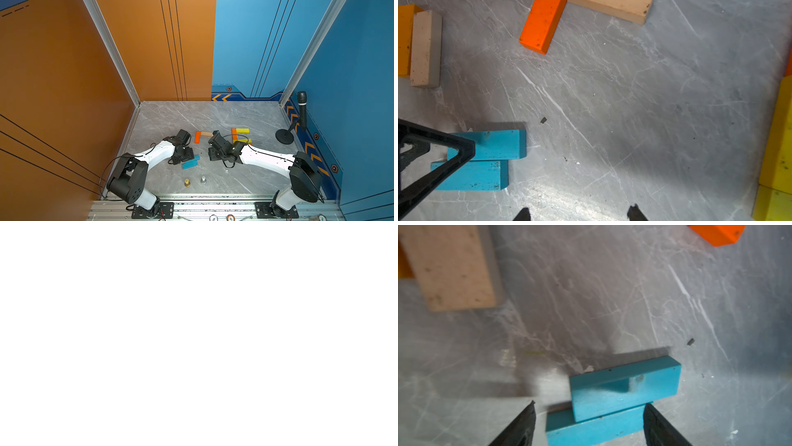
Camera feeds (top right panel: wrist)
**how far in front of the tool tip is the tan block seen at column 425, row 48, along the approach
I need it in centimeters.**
16.3 cm or so.

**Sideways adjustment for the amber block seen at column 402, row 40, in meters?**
For the amber block seen at column 402, row 40: 0.230 m left.

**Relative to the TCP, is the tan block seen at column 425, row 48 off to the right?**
no

